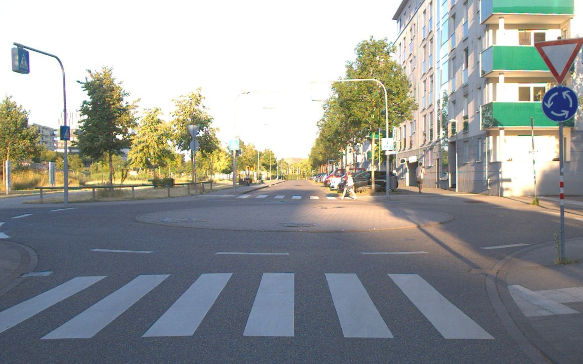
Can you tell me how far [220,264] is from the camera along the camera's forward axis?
11176 mm

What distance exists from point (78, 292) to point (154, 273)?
1648 millimetres

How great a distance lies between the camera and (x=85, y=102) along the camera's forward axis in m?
34.1

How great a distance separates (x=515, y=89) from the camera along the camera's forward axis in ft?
113

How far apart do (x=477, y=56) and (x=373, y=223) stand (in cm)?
2160

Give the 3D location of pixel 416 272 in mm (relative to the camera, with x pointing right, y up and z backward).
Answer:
(2062, -1428, -10286)

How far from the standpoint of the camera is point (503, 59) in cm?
3224

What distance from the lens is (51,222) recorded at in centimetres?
2017

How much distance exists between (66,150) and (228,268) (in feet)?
63.0

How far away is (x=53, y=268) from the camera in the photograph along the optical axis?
37.6ft

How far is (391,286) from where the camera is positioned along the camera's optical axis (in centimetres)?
903

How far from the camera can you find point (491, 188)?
34390 millimetres

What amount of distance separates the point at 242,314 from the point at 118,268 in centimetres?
470

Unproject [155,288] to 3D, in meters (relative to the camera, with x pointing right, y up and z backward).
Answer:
(-1.94, -1.45, -9.05)

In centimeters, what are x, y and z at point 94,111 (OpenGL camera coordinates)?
(-1056, 360, -3413)

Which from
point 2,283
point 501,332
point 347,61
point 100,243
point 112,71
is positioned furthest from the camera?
point 347,61

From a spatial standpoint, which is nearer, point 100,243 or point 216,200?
point 100,243

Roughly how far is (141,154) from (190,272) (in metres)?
43.6

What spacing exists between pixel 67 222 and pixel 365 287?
541 inches

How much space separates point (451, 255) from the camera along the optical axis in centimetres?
1251

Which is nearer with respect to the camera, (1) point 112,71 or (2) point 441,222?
(2) point 441,222

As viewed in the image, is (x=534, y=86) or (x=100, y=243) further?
(x=534, y=86)

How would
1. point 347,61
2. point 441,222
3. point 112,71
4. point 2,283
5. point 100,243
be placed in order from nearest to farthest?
point 2,283, point 100,243, point 441,222, point 112,71, point 347,61
